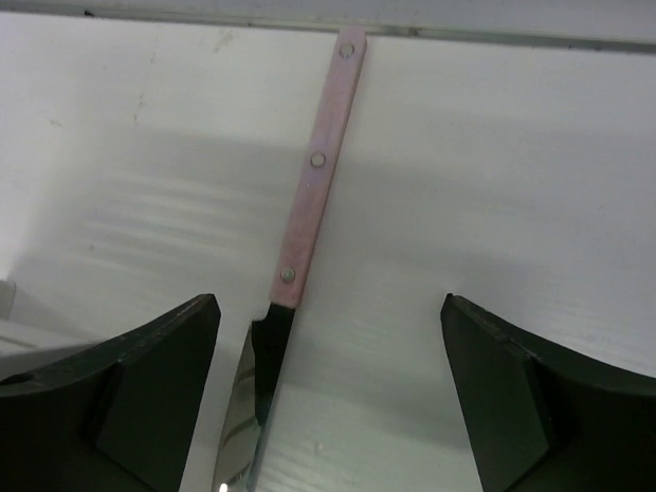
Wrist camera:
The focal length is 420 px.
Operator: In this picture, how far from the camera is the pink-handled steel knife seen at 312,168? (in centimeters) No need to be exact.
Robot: 17 cm.
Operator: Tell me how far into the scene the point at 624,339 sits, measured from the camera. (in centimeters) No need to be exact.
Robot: 14 cm.
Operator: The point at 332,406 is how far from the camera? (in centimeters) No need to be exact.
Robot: 16 cm.
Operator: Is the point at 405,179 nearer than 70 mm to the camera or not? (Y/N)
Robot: N.
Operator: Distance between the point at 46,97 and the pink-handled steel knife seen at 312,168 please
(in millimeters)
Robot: 150 mm.
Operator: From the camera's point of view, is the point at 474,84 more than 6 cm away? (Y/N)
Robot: Y.
